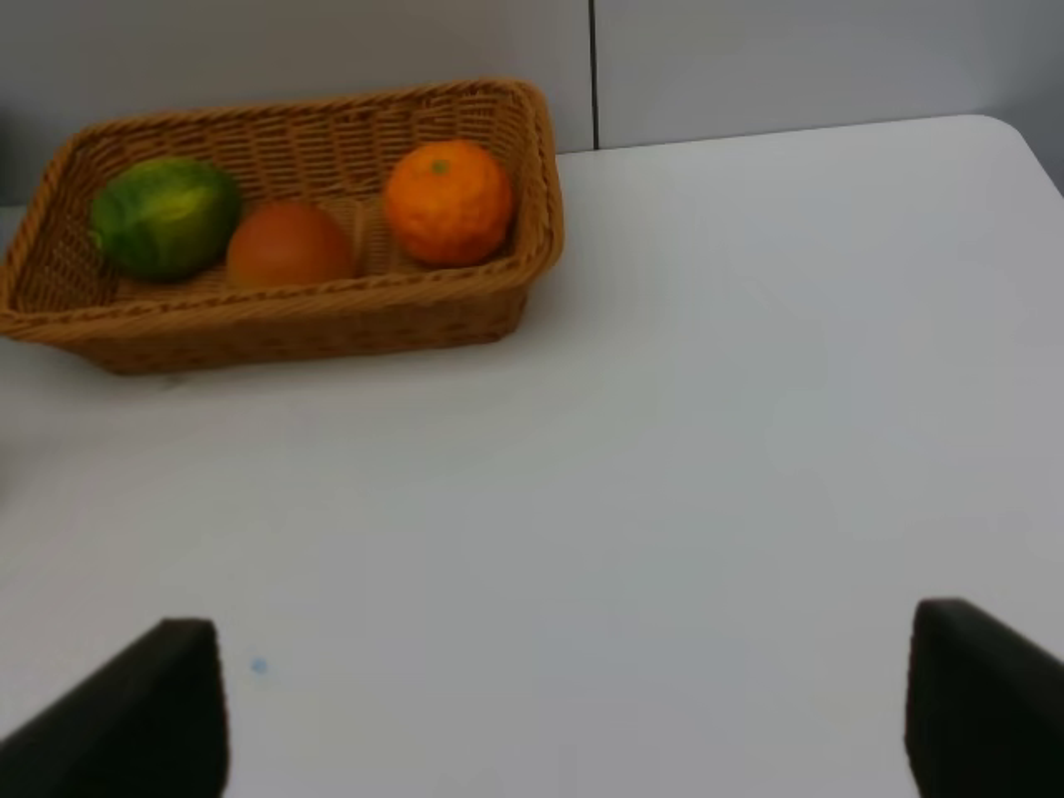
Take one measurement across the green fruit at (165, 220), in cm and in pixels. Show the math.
True size ≈ 7.1 cm
Edges: (165, 158), (165, 281)
Size in pixels = 281 - 158 = 123 px
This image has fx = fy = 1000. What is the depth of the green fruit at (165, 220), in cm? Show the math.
Depth = focal length × true size / size in pixels = 1000 × 7.1 / 123 = 57.7 cm
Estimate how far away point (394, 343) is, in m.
0.56
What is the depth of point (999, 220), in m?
0.62
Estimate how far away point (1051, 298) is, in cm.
56.2
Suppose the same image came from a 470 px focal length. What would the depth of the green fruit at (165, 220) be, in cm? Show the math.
Depth = focal length × true size / size in pixels = 470 × 7.1 / 123 = 27.1 cm
